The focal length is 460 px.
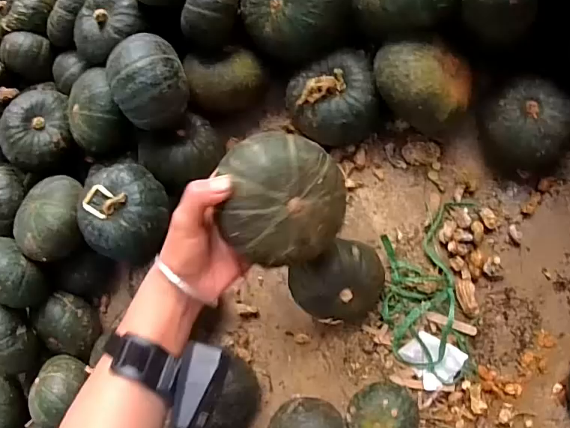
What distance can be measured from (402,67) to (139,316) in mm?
327

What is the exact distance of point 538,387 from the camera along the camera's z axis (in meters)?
0.427

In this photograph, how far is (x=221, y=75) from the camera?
50.6cm

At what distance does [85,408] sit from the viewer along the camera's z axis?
30.4cm

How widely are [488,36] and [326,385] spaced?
1.360 feet

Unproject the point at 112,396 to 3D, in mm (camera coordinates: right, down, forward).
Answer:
(-132, 132, 309)

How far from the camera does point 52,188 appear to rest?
524 mm

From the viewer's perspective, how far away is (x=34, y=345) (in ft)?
1.739

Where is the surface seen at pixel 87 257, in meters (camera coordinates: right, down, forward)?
(-0.255, 0.052, 0.553)

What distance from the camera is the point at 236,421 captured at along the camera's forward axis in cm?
47.0

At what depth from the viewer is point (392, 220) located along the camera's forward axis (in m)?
0.511

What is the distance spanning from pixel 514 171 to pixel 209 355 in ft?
1.226

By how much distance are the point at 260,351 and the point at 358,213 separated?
202 mm

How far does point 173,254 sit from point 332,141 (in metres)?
0.226

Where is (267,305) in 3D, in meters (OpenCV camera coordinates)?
(-0.021, 0.108, 0.542)

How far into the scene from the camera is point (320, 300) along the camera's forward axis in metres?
0.459

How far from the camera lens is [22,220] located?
501mm
